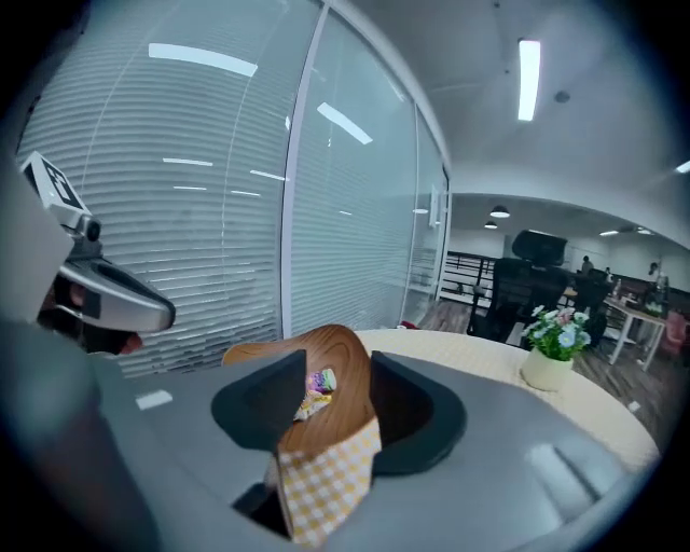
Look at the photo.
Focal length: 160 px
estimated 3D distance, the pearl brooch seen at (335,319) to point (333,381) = No pearl brooch in view.
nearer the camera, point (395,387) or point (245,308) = Point (395,387).
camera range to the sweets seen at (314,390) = 23.0 cm.
